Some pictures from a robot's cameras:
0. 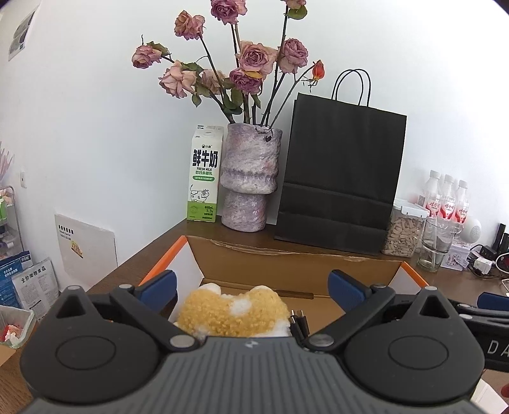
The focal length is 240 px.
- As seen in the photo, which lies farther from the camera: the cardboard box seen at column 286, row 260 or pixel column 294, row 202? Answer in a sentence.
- It's pixel column 294, row 202.
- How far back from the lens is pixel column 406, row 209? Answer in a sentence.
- That's 458 mm.
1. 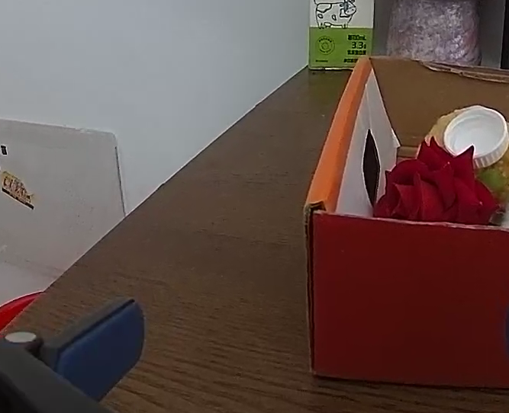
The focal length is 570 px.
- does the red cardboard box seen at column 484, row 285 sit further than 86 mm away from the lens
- yes
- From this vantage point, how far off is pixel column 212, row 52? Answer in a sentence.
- The depth is 782 mm.
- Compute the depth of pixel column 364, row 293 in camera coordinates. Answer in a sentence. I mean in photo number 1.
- I'd say 179 mm.
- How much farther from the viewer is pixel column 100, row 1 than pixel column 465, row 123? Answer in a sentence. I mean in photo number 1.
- That's about 563 mm.
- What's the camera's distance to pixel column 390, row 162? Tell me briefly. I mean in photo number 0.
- 440 mm.
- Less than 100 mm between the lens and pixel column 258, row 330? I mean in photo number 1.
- no
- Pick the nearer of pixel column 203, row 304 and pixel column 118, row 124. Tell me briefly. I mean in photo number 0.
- Pixel column 203, row 304.
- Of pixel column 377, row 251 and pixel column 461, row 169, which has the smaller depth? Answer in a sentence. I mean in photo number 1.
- It's pixel column 377, row 251.
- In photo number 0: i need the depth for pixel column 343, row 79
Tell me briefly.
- Somewhere near 498 mm.
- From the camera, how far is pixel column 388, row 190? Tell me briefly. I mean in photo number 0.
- Somewhere near 456 mm.
